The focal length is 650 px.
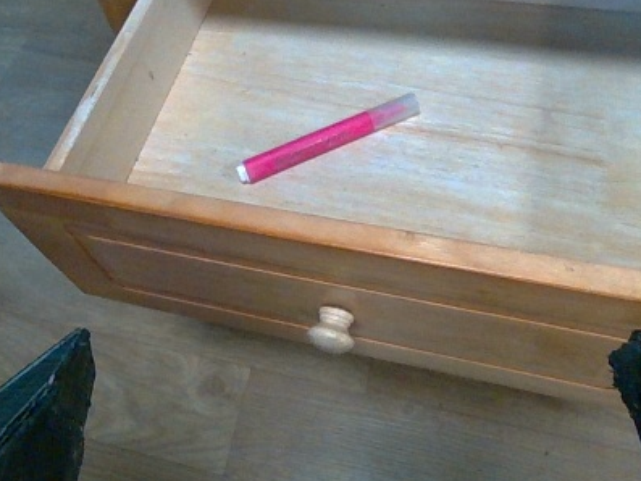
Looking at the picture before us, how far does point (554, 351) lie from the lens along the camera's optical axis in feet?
1.00

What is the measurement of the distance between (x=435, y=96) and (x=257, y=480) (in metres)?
0.39

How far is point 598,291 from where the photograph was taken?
24.8 cm

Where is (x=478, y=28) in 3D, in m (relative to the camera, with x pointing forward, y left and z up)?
(0.455, -0.113, 0.152)

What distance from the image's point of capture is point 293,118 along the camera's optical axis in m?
0.43

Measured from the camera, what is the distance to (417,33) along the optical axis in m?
0.46

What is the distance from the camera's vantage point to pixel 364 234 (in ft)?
0.89

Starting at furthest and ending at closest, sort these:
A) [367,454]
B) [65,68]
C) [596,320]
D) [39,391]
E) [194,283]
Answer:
[65,68]
[367,454]
[194,283]
[596,320]
[39,391]

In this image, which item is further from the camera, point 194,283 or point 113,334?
point 113,334

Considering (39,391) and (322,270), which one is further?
(322,270)

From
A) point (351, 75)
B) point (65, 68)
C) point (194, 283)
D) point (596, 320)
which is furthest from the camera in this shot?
point (65, 68)

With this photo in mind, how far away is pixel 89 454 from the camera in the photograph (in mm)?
636

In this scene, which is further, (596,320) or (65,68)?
(65,68)

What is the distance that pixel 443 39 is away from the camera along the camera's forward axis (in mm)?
453

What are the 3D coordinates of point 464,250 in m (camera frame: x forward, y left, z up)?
(0.263, -0.058, -0.004)

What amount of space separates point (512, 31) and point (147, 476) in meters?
0.51

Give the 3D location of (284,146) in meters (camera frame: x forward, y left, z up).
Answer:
(0.410, 0.023, 0.061)

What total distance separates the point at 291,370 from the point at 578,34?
1.337 feet

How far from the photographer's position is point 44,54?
912 mm

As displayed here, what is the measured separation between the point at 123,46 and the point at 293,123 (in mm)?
120

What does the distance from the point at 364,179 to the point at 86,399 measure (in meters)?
0.32

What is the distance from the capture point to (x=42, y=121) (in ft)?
2.79

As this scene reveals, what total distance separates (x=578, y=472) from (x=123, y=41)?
53.0 centimetres
